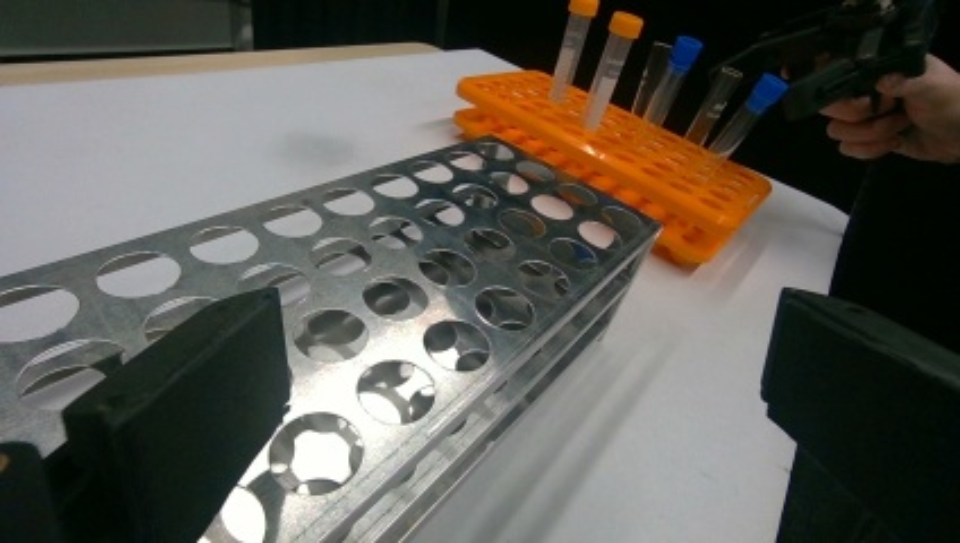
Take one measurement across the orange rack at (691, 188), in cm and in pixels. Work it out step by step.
True size ≈ 22.4 cm
Edges: (468, 101), (738, 228)
Size in the image = √((738 − 468)² + (228 − 101)²) = 298 px
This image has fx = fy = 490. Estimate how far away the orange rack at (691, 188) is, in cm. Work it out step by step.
Distance from the camera = focal length × true size ÷ size in the image = 490 × 22.4 ÷ 298 = 36.8 cm
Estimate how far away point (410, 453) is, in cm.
10.8
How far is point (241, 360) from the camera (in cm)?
7.0
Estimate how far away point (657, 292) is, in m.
0.314
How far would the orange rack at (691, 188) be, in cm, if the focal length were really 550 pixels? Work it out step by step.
Distance from the camera = focal length × true size ÷ size in the image = 550 × 22.4 ÷ 298 = 41.3 cm
